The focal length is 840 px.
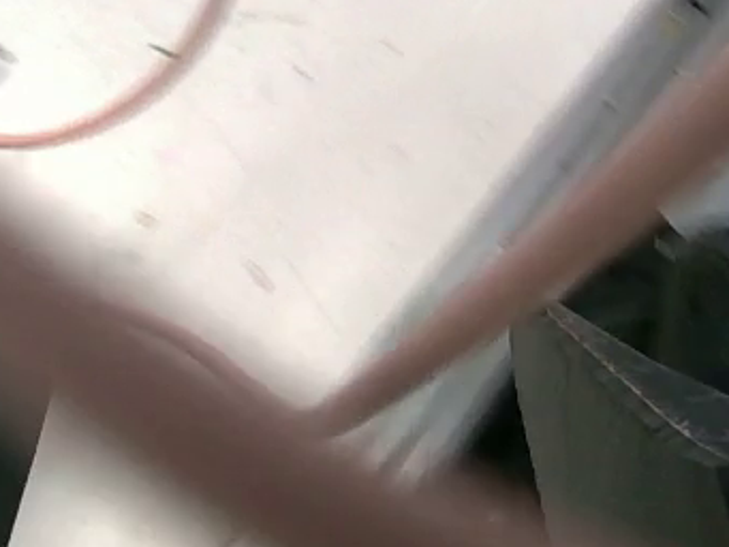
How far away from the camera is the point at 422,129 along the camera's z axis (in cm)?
39.8

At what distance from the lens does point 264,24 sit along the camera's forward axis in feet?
1.21

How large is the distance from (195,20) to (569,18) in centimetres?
21.3

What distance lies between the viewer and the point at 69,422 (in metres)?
0.30

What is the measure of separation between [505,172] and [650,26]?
16.1cm

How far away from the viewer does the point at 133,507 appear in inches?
12.17

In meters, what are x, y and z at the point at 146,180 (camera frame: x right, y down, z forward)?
(-0.088, -0.038, 0.331)

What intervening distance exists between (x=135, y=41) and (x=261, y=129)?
0.06m

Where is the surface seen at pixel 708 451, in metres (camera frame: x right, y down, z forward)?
(0.033, 0.017, 0.083)

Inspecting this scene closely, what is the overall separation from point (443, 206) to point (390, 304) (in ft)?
0.18

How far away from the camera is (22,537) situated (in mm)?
290

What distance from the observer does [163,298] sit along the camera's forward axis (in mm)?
327

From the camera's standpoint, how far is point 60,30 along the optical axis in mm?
325

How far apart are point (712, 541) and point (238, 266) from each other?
0.28 m

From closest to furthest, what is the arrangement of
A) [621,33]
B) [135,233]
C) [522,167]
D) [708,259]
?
[708,259] → [135,233] → [522,167] → [621,33]

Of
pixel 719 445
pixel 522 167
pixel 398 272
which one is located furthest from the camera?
pixel 522 167

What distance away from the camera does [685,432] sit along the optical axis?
8.8 centimetres

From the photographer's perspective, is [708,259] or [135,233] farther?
[135,233]

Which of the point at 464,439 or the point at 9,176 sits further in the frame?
the point at 464,439

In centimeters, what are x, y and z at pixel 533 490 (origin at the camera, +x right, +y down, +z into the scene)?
(7.5, 9.7, 38.9)

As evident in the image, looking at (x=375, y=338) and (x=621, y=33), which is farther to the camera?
(x=621, y=33)

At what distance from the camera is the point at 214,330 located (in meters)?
0.34

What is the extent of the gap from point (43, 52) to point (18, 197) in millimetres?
61
